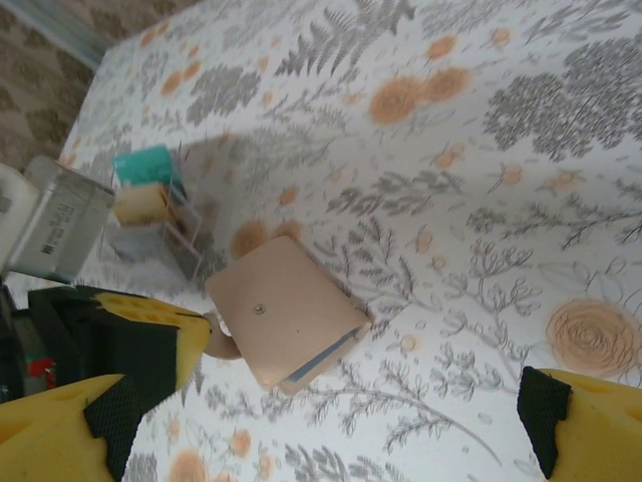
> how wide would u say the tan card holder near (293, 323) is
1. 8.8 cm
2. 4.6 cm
1.
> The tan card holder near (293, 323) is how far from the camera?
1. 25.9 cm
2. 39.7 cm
1.
